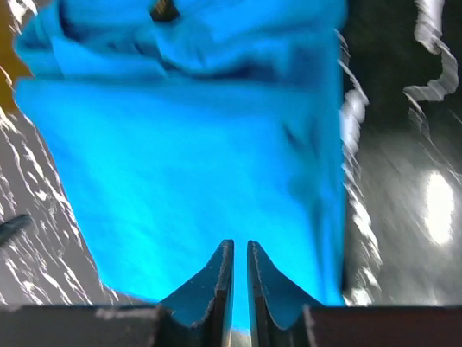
**Question:** Is the fingertip distance to the blue cloth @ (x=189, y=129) shorter than 4 centimetres? (Y/N)
**Answer:** N

**Question:** how much to nudge the hand left or right for the small dark label
**Answer:** left by 4 centimetres

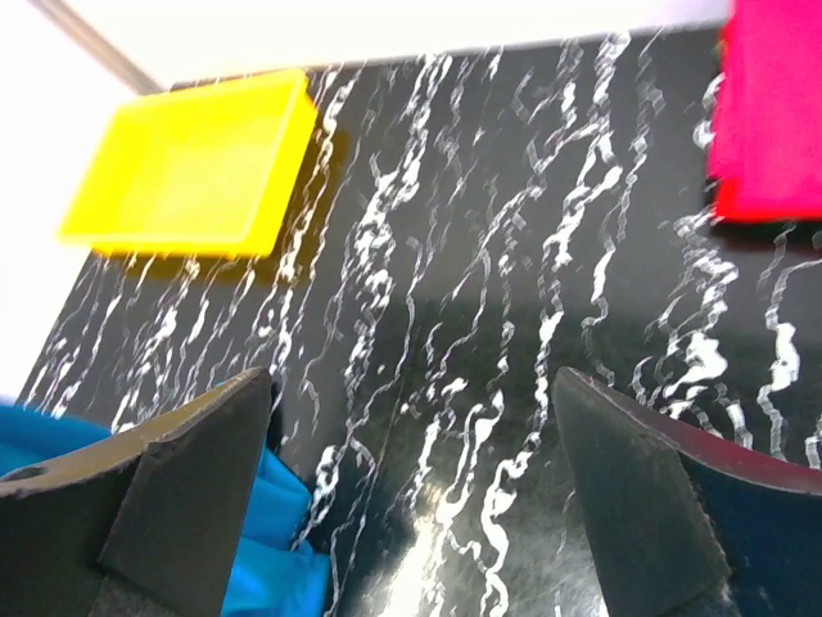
**Question:** Is the fingertip distance to the blue cloth @ (x=278, y=579) shorter than 10 centimetres? (Y/N)
**Answer:** N

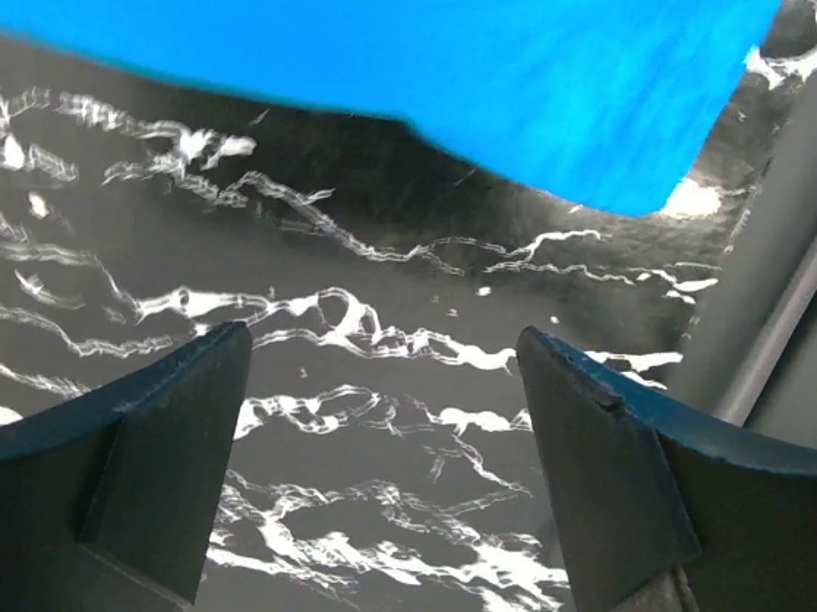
**Question:** Is the fingertip distance to the blue cloth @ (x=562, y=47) shorter than 30 centimetres? (Y/N)
**Answer:** Y

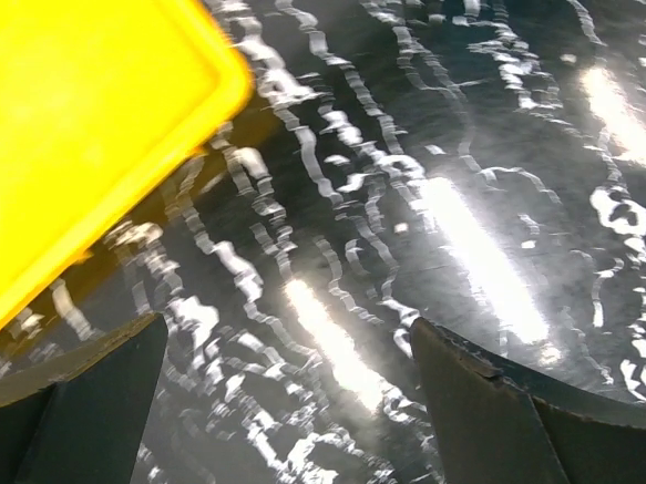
**Question:** Is the fingertip distance to the yellow plastic tray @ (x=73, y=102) shorter than 65 centimetres? (Y/N)
**Answer:** Y

